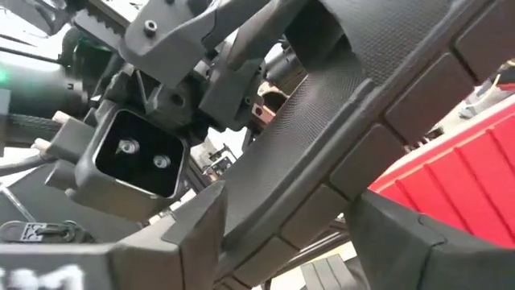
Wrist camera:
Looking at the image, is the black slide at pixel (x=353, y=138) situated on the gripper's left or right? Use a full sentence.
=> To bring the tool in line with the black slide at pixel (x=353, y=138), nudge it right.
